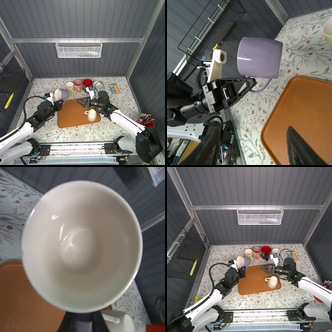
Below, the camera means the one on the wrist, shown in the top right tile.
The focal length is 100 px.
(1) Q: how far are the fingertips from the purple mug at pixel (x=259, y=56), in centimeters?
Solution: 12.4 centimeters
